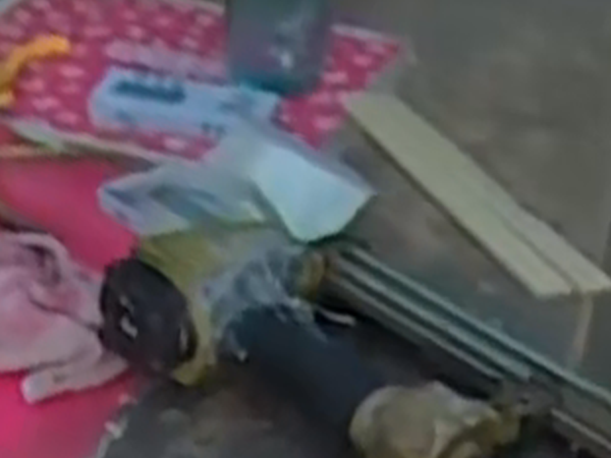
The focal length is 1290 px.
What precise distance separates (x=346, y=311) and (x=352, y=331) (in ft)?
0.064

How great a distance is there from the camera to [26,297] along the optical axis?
639 millimetres

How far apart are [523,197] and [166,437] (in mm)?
327

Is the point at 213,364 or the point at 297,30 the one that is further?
the point at 297,30

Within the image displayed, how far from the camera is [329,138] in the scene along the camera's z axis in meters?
0.904

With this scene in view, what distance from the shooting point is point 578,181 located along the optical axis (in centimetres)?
91.6

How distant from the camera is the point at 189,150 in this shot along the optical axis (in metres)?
0.869

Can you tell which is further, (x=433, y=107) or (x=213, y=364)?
(x=433, y=107)

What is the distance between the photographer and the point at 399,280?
2.215 ft

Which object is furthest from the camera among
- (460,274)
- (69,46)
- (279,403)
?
(69,46)

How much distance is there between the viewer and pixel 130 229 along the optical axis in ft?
2.457

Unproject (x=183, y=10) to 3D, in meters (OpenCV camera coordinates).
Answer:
(-0.100, -0.179, 1.058)

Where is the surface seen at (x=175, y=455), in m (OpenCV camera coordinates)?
(-0.060, 0.104, 0.591)

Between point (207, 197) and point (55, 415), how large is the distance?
22.8cm

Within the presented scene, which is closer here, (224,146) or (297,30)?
(224,146)

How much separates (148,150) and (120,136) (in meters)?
0.025

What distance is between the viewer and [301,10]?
0.986 m

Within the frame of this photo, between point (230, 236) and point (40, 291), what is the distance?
10.1 centimetres

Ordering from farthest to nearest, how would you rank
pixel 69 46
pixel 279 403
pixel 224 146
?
pixel 69 46
pixel 224 146
pixel 279 403

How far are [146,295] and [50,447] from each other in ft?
0.271

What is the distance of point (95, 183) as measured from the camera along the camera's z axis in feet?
2.511

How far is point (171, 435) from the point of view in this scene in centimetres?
60.3

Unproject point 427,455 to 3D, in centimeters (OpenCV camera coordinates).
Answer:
(5.1, 9.4, 53.8)
